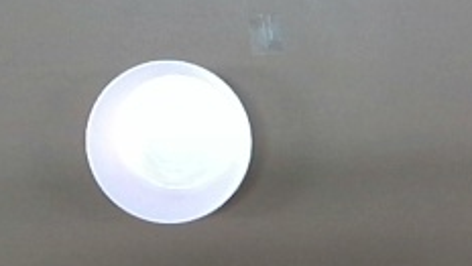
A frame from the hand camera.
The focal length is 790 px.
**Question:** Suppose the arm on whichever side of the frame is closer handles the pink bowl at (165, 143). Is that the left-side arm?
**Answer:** Yes

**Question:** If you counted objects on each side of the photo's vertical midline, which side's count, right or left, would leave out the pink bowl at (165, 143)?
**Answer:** Right

